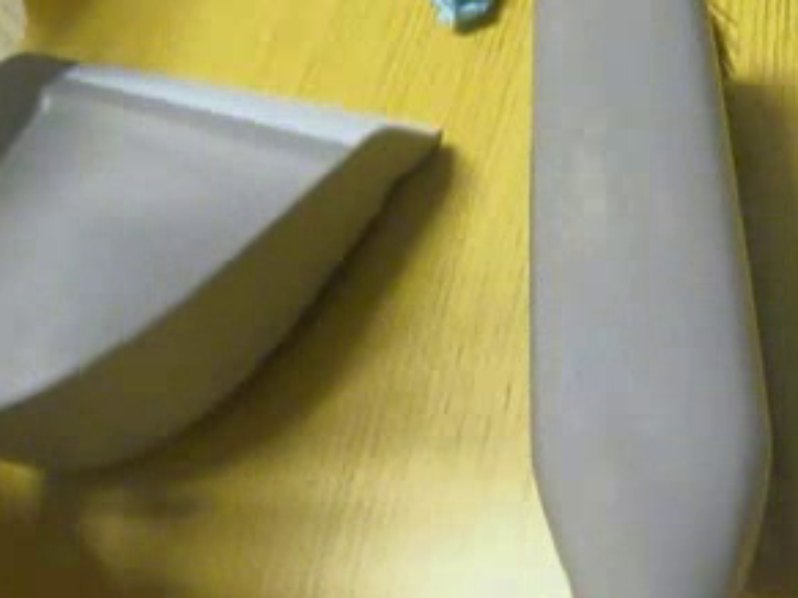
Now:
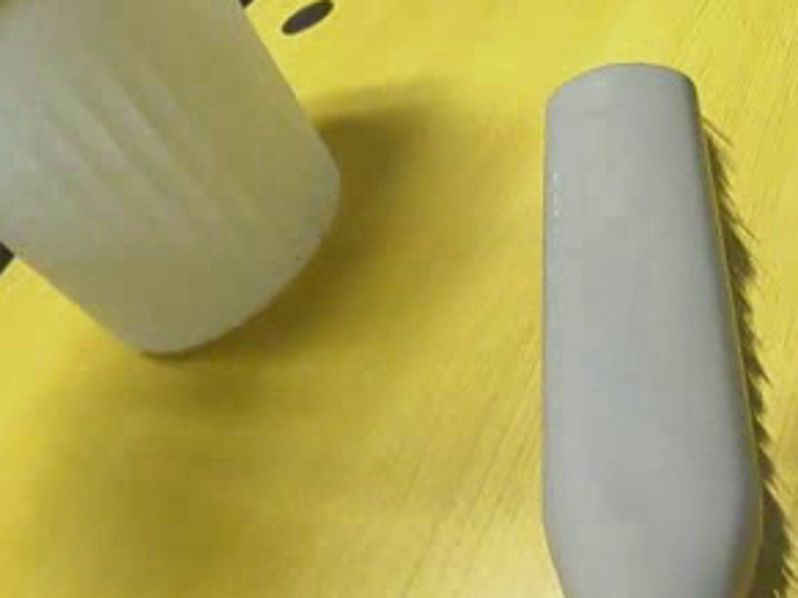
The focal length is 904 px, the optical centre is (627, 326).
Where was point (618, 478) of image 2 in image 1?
moved
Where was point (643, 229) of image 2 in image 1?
moved
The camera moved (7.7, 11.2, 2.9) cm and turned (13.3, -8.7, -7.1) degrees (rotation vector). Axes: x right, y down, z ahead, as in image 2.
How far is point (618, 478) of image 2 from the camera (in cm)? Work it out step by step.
Same point in image 1: it moved, so can't triangulate
Depth by eye ~ 12.2 cm
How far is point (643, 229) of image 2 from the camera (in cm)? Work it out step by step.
Same point in image 1: it moved, so can't triangulate
Depth by eye ~ 14.6 cm
